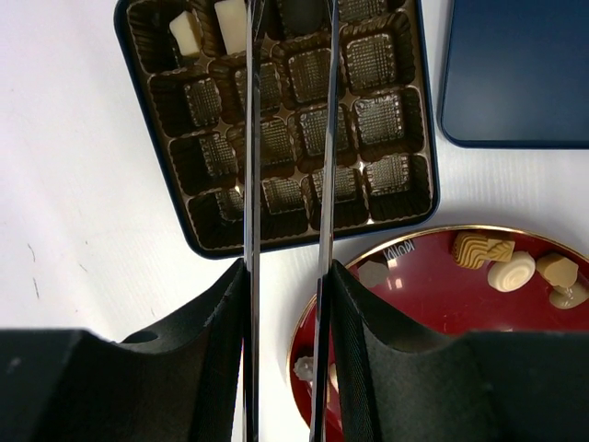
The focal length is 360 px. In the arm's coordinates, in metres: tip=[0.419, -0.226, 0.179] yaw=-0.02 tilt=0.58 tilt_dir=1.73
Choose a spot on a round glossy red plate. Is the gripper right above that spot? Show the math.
Round glossy red plate: at (451, 298)
Going straight down, the gripper lands at: (307, 199)
Error right in the image ≈ 0.126 m
Error up in the image ≈ -0.098 m
Image right, in the arm's axes = (cos(yaw), sin(yaw)) = (cos(-0.02), sin(-0.02)) = (1.000, -0.020)
Image up, in the arm's axes = (-sin(yaw), cos(yaw)) = (0.020, 1.000)
Move = error right · image right + error up · image up = 0.126 · (1.000, -0.020) + (-0.098) · (0.020, 1.000) = (0.124, -0.101) m
Goal = tip + move = (0.419, -0.226) + (0.124, -0.101) = (0.543, -0.327) m
Length of the move = √(0.124² + (-0.101)²) = 0.160 m
Lined up (within 0.02 m)? 0.160 ≥ 0.02, so no
